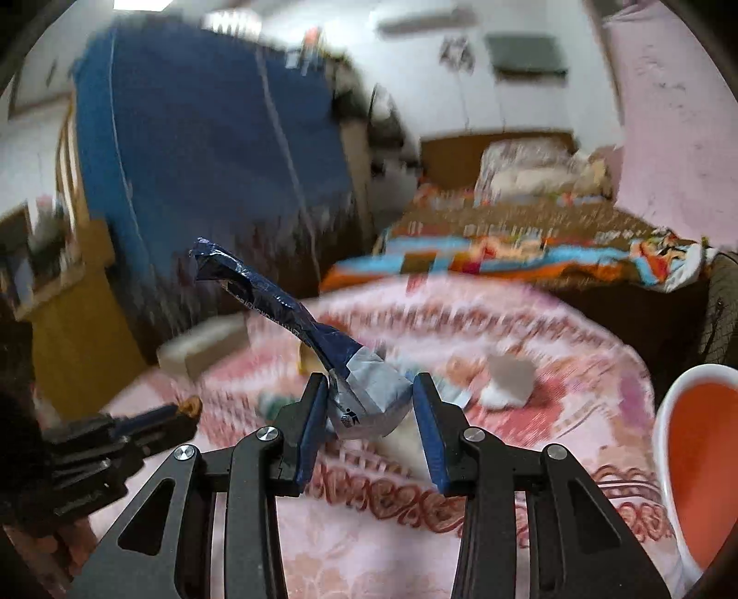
Input: I want to know how far the spot at (512, 161) is from the dark blue snack wrapper seen at (369, 401).
A. 4.08 m
B. 2.15 m
Output: B
Input: Estimate depth: the dark blue snack wrapper seen at (369, 401).
A. 0.11 m
B. 0.06 m
Output: A
Input: What is the distance between the spot at (580, 143) and the white crumpled scrap seen at (508, 383), measured point to point?
A. 1.59 m
B. 0.96 m
C. 2.66 m
D. 0.57 m
Output: C
Input: Find the real distance, not the image one, between the spot at (485, 251) and the spot at (344, 105).
A. 3.36 m
B. 1.54 m
Output: B
